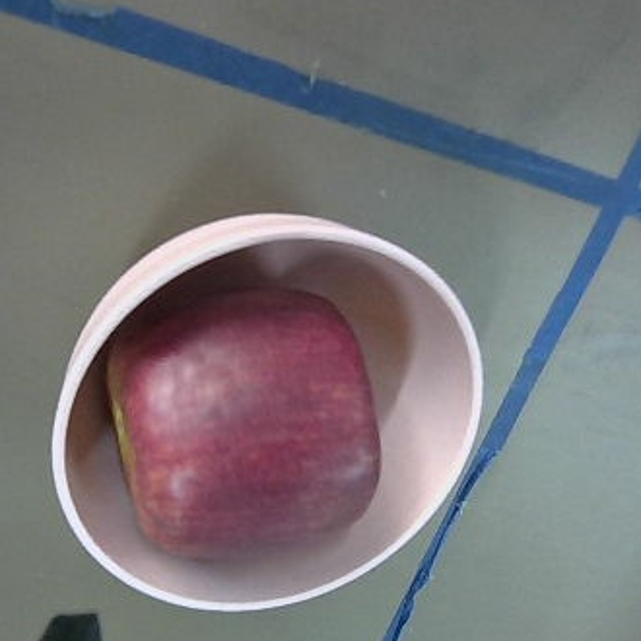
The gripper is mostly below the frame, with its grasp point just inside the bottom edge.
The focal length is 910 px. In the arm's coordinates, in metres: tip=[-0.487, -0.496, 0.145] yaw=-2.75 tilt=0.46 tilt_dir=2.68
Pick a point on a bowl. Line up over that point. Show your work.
Bowl: at (410, 323)
Where the gripper would land: (256, 406)
Error right in the picture ≈ 0.056 m
Error up in the picture ≈ -0.001 m
Picture right, in the arm's axes = (cos(yaw), sin(yaw)) = (cos(-2.75), sin(-2.75)) = (-0.924, -0.382)
Picture up, in the arm's axes = (-sin(yaw), cos(yaw)) = (0.382, -0.924)
Move = error right * picture right + error up * picture up = 0.056 * (-0.924, -0.382) + (-0.001) * (0.382, -0.924) = (-0.052, -0.020) m
Target = tip + move = (-0.487, -0.496) + (-0.052, -0.020) = (-0.539, -0.516) m
Distance to move = sqrt((-0.052)^2 + (-0.020)^2) = 0.056 m
Lined up already (within 0.02 m)? 0.056 >= 0.02, so no
